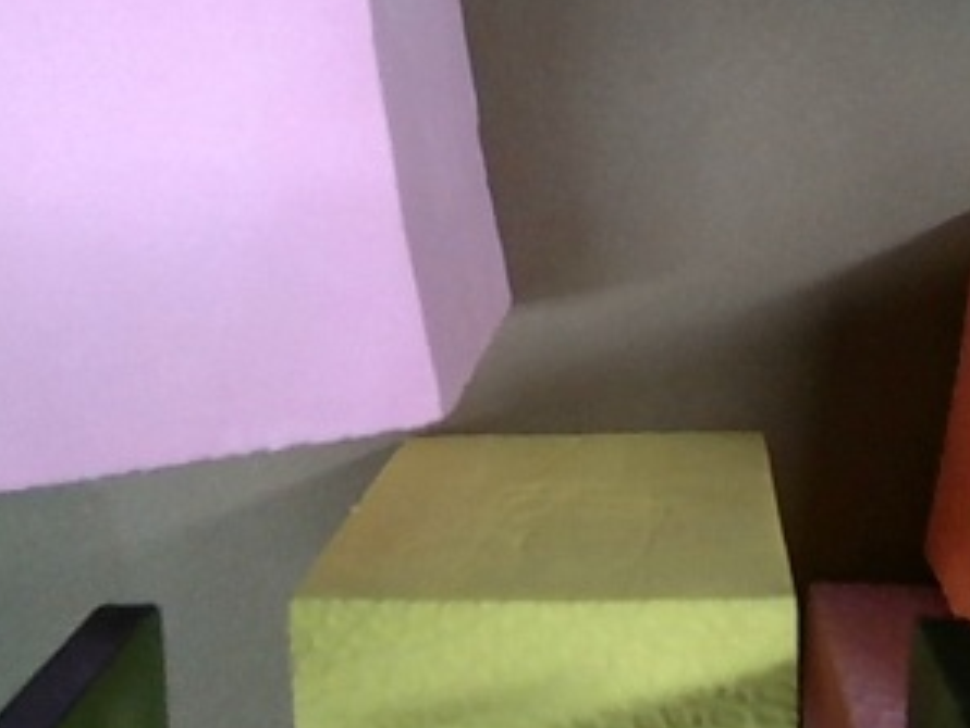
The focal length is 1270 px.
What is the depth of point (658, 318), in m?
0.208
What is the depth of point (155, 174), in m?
0.146
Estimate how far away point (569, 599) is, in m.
0.149
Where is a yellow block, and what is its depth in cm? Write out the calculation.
Position in the image: (543, 696)
Edge pixels: (296, 706), (795, 701)
Size in the image = sqrt((795 - 296)^2 + (706 - 701)^2) = 499 px
Real size: about 6.0 cm
Depth = focal length * real size / size in the image = 1270 * 6.0 / 499 = 15.3 cm
